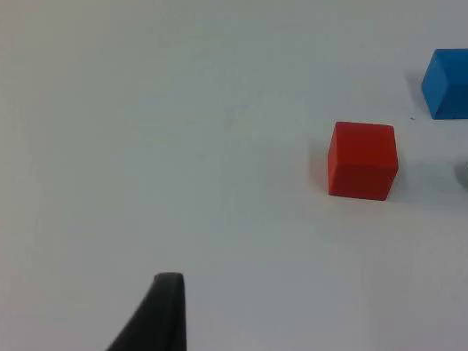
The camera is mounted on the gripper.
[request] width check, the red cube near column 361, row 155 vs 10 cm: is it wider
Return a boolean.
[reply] False
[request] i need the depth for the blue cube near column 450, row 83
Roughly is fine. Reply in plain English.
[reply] The camera is separated from the blue cube near column 450, row 83 by 50 cm.
